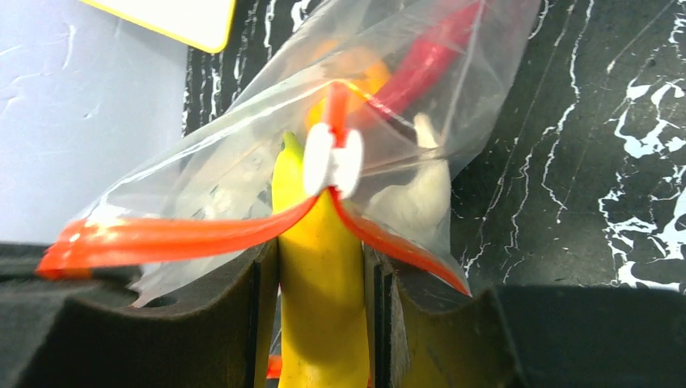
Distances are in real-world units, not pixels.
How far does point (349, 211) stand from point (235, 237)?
0.126ft

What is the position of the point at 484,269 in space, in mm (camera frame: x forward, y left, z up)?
(259, -104, -53)

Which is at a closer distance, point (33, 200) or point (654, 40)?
point (654, 40)

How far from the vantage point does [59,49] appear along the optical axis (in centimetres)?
46.0

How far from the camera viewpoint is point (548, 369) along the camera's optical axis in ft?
0.099

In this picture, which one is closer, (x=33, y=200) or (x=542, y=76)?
(x=542, y=76)

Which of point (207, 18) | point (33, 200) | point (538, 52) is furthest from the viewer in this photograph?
point (33, 200)

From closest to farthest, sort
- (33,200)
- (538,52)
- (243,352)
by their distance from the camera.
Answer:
(243,352)
(538,52)
(33,200)

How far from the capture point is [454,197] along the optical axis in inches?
10.61

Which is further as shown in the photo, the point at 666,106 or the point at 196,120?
the point at 196,120

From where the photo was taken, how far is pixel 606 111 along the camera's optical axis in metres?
0.200

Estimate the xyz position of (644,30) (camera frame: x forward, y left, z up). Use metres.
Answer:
(0.185, -0.160, 0.089)

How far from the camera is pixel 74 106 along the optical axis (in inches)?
19.58

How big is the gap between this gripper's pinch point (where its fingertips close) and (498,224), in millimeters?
155

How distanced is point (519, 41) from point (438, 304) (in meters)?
0.214

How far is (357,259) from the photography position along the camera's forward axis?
13.3 centimetres

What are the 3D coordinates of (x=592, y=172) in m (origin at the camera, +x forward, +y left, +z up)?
(0.207, -0.149, 0.015)

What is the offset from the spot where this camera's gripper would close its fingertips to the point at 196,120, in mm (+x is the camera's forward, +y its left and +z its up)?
(396, 221, 138)

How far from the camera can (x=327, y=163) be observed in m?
0.113

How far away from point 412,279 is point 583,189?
179mm

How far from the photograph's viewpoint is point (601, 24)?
0.646ft

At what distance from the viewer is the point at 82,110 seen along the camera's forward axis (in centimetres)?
50.5

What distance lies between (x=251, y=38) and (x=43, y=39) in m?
0.276

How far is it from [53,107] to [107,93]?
69 millimetres

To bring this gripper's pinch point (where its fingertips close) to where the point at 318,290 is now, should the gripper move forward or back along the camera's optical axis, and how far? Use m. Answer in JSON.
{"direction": "back", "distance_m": 0.021}

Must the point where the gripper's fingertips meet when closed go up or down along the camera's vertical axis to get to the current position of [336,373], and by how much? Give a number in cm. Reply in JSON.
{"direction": "down", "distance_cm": 5.0}
